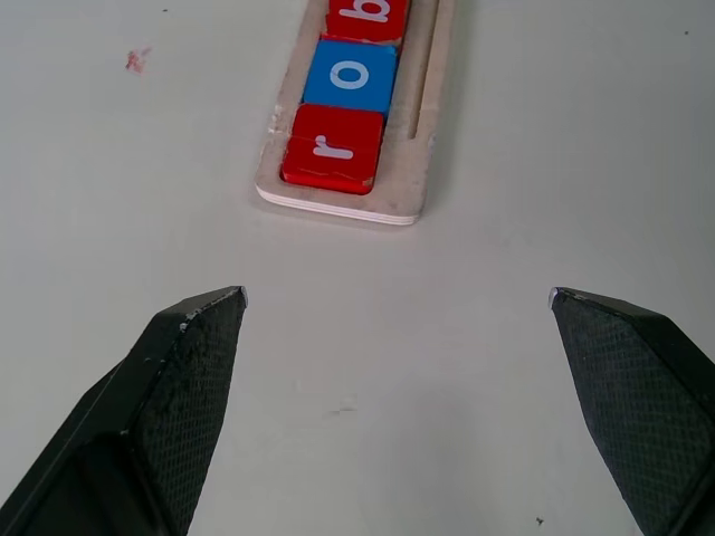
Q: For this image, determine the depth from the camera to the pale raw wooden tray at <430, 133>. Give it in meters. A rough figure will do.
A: 0.16 meters
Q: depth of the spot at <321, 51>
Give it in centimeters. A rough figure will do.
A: 17 centimeters
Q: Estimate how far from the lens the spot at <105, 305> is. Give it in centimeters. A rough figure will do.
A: 15 centimeters
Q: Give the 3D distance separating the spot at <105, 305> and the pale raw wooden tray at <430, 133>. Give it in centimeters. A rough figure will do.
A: 13 centimeters
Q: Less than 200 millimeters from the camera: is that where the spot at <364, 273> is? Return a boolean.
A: true
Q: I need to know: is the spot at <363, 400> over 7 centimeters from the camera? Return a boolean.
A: true
